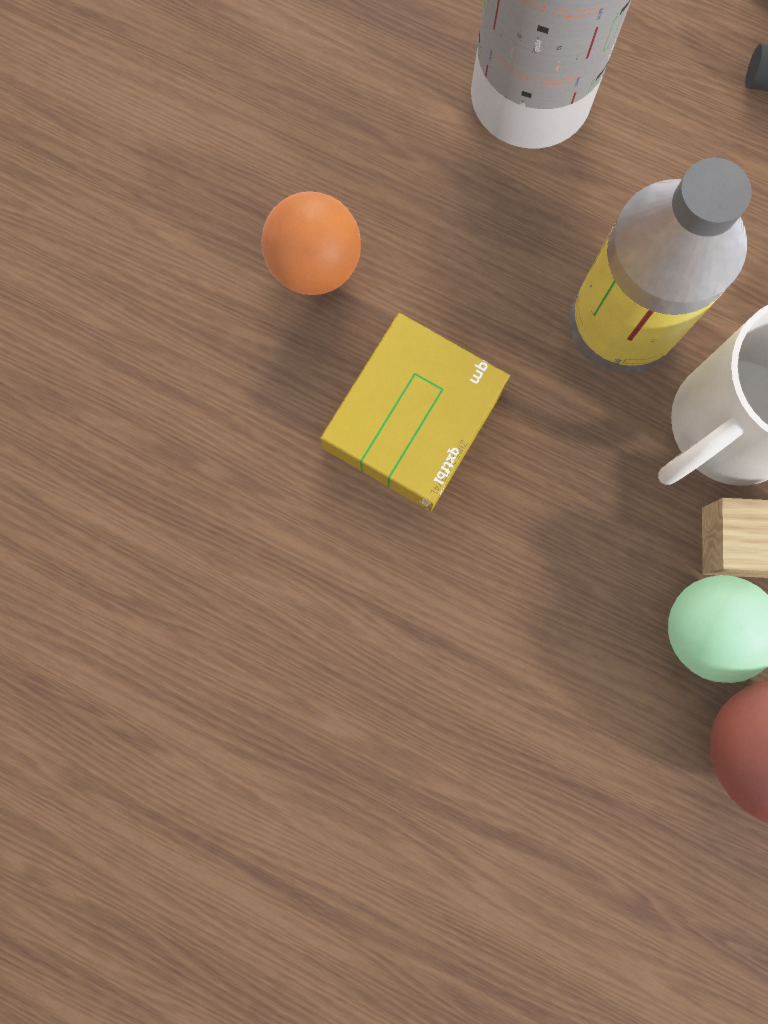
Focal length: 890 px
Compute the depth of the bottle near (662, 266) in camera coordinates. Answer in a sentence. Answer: Its depth is about 0.414 m.
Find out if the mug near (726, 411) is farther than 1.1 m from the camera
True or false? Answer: False.
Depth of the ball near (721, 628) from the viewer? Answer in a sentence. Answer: It's 0.450 m away.
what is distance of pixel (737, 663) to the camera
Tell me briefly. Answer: Looks like 0.452 m.
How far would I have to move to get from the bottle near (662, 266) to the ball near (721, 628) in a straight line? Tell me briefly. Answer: About 0.181 m.
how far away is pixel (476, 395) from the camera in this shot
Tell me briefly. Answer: Around 0.498 m.
